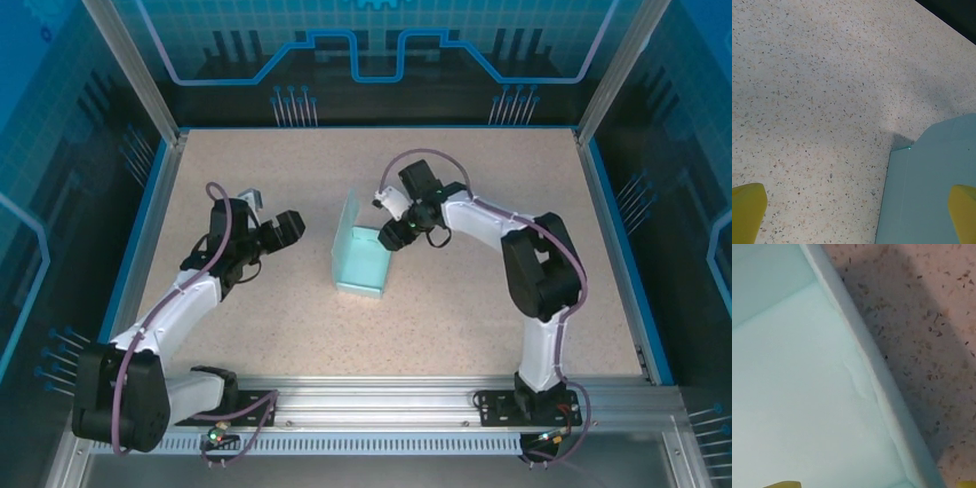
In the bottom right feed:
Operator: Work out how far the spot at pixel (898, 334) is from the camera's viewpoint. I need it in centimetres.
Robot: 15.3
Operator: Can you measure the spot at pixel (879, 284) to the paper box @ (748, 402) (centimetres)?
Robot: 8.2
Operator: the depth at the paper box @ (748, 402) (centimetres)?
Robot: 16.4
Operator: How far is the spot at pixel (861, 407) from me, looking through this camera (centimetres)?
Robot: 15.2
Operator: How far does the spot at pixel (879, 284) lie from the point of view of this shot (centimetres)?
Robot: 15.7
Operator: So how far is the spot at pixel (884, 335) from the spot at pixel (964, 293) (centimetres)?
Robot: 4.0
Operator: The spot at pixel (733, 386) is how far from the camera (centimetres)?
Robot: 16.6
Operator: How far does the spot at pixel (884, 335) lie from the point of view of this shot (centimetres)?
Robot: 15.4
